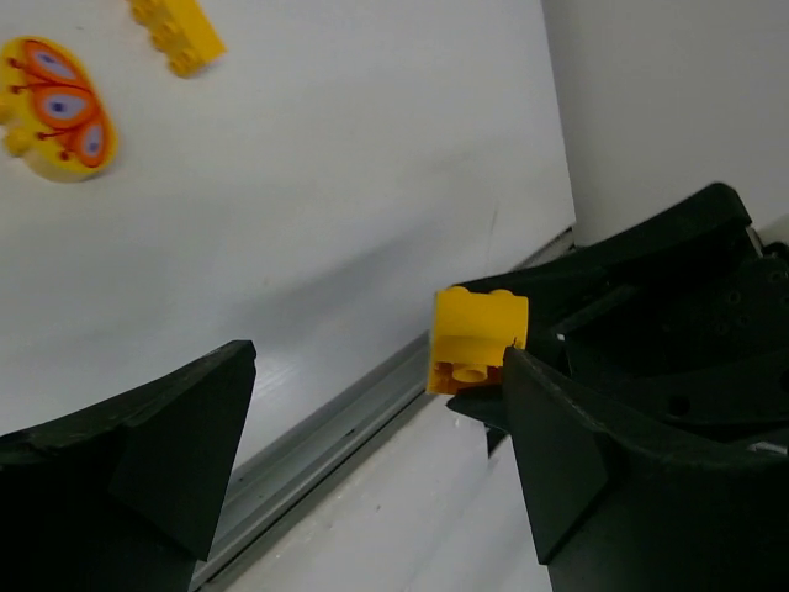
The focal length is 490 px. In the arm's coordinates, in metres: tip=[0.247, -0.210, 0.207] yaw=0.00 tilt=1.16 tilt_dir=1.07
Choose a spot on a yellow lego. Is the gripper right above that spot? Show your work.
Yellow lego: pixel (475, 326)
Spot straight below the gripper: (138, 338)
Gap right in the picture: about 0.040 m
Gap up in the picture: about 0.008 m
Picture right, in the arm's axes = (cos(yaw), sin(yaw)) = (cos(0.00), sin(0.00)) = (1.000, 0.000)
Picture up, in the arm's axes = (-sin(yaw), cos(yaw)) = (0.000, 1.000)
Move = gap right * picture right + gap up * picture up = 0.040 * (1.000, 0.000) + 0.008 * (0.000, 1.000) = (0.040, 0.008) m
Target = tip + move = (0.247, -0.210) + (0.040, 0.008) = (0.287, -0.202) m
Length of the move = sqrt(0.040^2 + 0.008^2) = 0.041 m
Lined up (within 0.02 m)? 0.041 >= 0.02, so no
